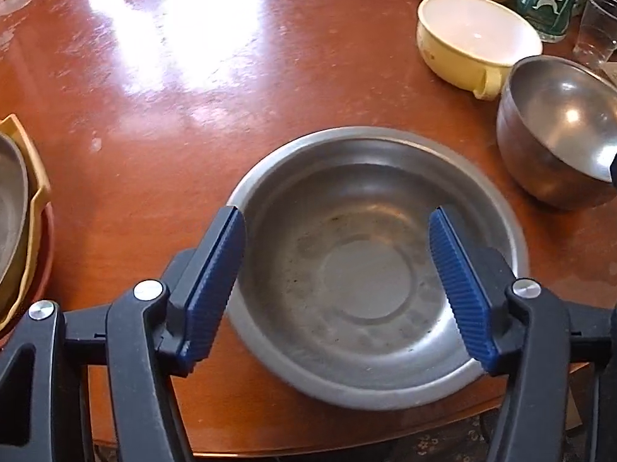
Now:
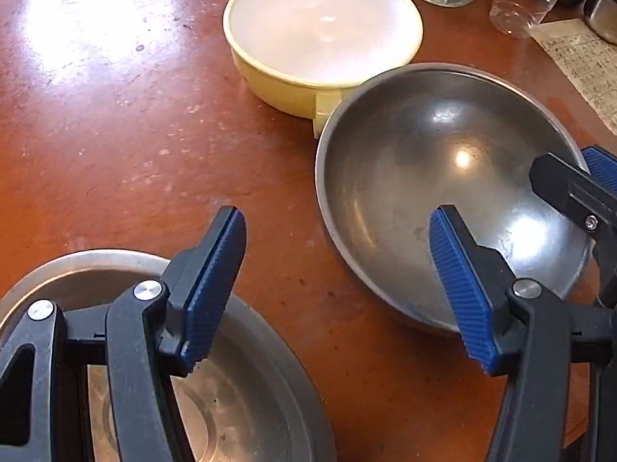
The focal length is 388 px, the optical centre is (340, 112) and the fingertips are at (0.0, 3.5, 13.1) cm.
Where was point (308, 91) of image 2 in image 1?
[481, 65]
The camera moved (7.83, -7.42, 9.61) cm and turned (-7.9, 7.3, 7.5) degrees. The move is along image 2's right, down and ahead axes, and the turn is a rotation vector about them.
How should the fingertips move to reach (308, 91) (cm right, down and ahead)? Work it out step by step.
Same point in image 1: (481, 65)
Lens distortion: too large to triangulate
Depth: about 18.4 cm
Right of the camera = (x - centre x) * depth / focal length = (308 - 340) * 18.4 / 388 = -1.5 cm
Down from the camera = (y - centre y) * depth / focal length = (91 - 112) * 18.4 / 388 = -1.0 cm
From the fingertips = (right, down, depth) - fingertips = (-1.5, -1.0, 18.4) - (0.0, 3.5, 13.1) = (-1.5, -4.5, 5.3) cm
Between the fingers? no
